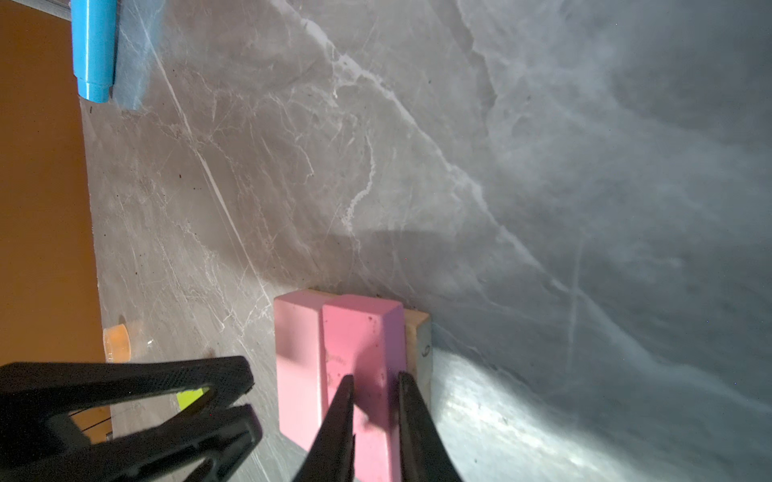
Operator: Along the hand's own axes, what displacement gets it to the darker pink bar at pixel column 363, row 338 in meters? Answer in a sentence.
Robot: From the current fingertip position, the darker pink bar at pixel column 363, row 338 is reached by moving 0.003 m to the left, 0.016 m up and 0.006 m forward.
